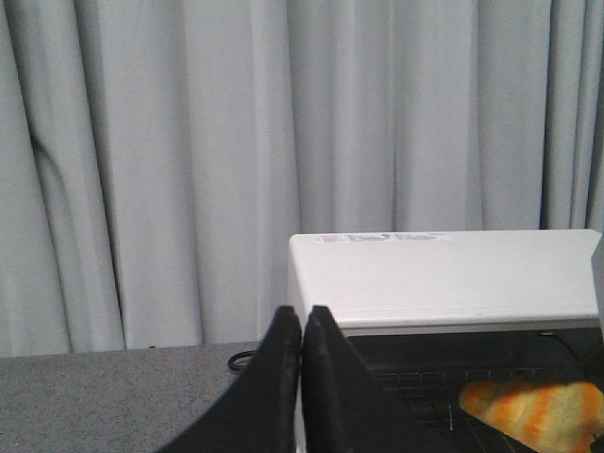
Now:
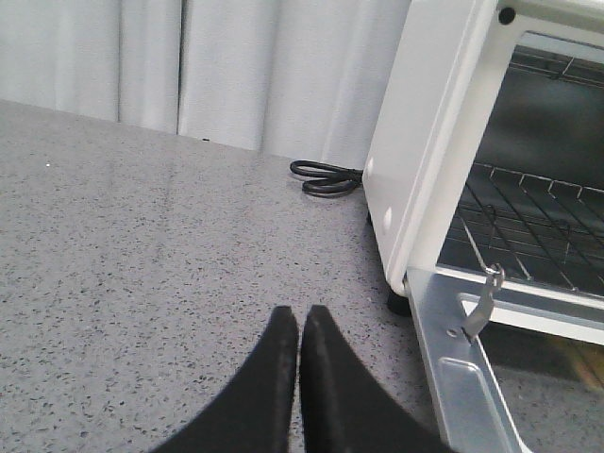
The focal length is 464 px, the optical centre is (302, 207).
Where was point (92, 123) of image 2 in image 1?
[46, 364]
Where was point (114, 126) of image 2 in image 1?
[68, 362]
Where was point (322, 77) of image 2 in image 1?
[241, 271]
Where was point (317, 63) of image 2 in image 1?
[234, 261]
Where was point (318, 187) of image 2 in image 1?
hidden
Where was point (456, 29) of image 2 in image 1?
hidden
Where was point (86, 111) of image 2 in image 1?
[39, 351]
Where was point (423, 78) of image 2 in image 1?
hidden
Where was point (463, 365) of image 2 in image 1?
out of view
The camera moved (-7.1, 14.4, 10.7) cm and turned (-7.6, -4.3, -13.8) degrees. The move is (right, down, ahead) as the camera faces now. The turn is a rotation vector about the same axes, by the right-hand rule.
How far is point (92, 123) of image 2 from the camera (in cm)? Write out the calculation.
Same point in image 1: (46, 364)
Lens distortion: small
Without the rotation = (46, 364) rotated by (7.6, 4.3, 13.8) degrees = (75, 237)
Shift in y = 237 - 123 = 114 px
Pixels from centre = 237 - 207 = 30 px
Depth = (focal length · move down - pixels from centre · move ahead) / shift = (464 · 14.4 - 30 · 10.7) / 114 = (6681.6 - 321) / 114 = 6360.6 / 114 = 55.8 cm
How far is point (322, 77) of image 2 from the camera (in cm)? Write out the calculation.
Same point in image 1: (241, 271)
Lens distortion: small
Without the rotation = (241, 271) rotated by (7.6, 4.3, 13.8) degrees = (270, 197)
Shift in y = 197 - 77 = 120 px
Pixels from centre = 197 - 207 = -10 px
Depth = (focal length · move down - pixels from centre · move ahead) / shift = (464 · 14.4 - (-10) · 10.7) / 120 = (6681.6 - (-107)) / 120 = 6788.6 / 120 = 56.6 cm
